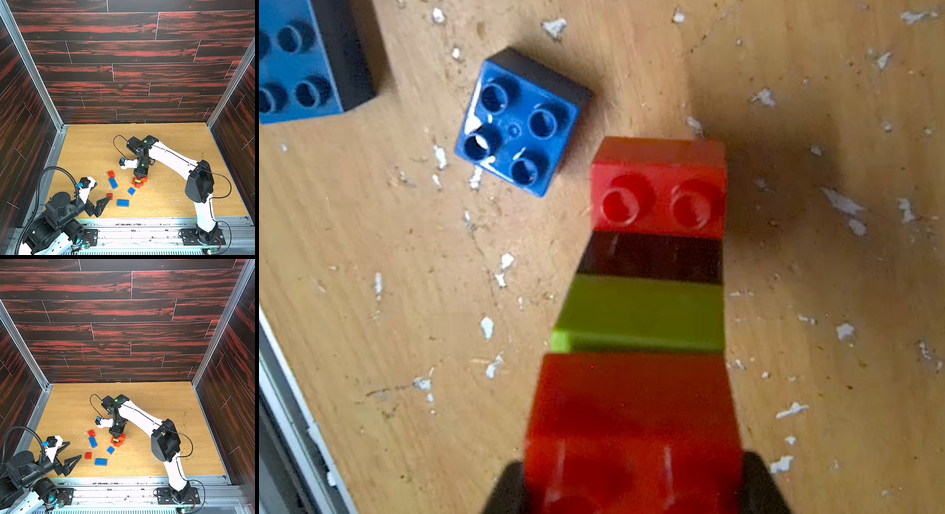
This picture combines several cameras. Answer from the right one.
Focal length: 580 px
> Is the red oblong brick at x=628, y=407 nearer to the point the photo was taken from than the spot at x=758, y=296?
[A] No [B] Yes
[B] Yes
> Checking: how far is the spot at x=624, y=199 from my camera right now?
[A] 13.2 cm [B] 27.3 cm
[A] 13.2 cm
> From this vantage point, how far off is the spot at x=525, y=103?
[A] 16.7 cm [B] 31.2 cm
[A] 16.7 cm
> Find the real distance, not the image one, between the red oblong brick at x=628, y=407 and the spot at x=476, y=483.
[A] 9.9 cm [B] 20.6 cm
[B] 20.6 cm
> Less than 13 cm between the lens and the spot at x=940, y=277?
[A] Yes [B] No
[B] No
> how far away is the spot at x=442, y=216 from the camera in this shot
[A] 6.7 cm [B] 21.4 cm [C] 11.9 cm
[B] 21.4 cm
